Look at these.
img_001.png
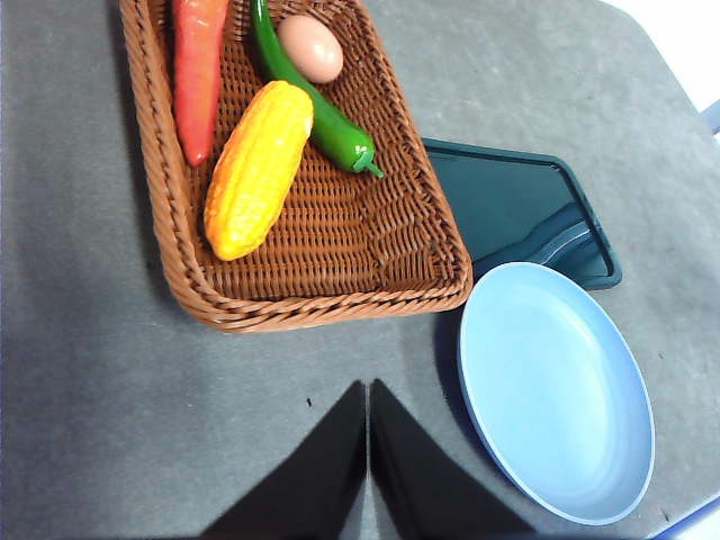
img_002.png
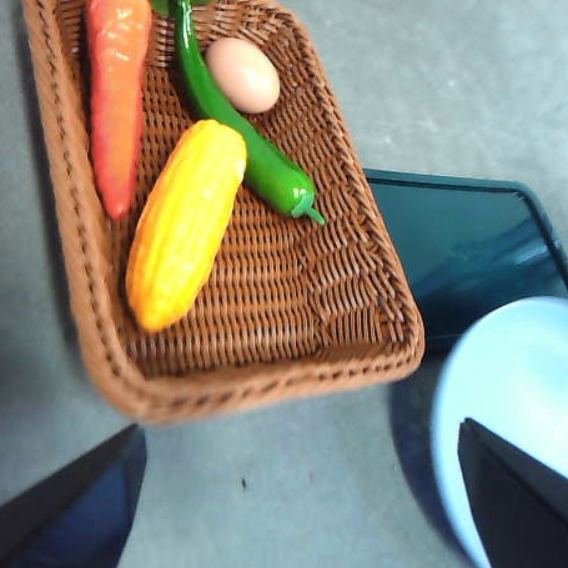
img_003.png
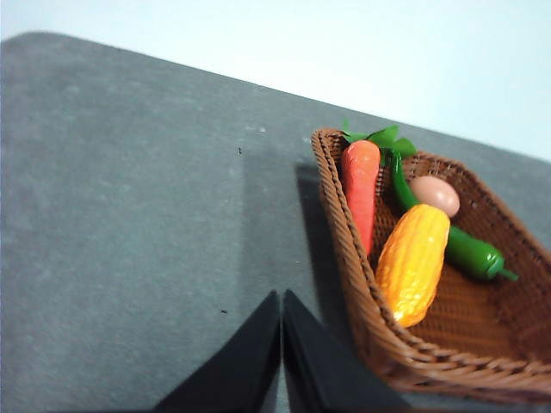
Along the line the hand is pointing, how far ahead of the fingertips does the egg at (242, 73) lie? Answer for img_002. ~32.2 centimeters
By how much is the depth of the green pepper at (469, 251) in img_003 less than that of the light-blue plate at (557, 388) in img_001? 7.9 centimeters
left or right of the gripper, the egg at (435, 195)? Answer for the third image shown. Right
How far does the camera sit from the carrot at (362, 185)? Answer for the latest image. ~37.0 centimeters
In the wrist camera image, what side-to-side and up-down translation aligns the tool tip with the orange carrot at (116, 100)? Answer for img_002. 11.0 centimeters to the left, then 6.4 centimeters up
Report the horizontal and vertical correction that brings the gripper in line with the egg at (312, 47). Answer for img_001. 4.5 centimeters to the left, then 9.4 centimeters up
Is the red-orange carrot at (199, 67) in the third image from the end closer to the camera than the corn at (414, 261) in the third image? Nope
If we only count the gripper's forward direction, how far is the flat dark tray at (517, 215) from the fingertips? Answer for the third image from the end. ~39.4 centimeters
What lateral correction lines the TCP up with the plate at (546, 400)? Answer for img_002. 18.7 centimeters to the right
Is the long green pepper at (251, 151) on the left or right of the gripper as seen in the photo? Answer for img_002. Left
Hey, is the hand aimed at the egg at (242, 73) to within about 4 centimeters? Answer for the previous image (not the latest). Nope
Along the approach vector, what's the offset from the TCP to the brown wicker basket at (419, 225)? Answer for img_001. ~24.7 centimeters
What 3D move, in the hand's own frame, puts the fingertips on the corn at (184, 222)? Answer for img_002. 6.6 centimeters to the left, then 0.3 centimeters up, then 19.6 centimeters forward
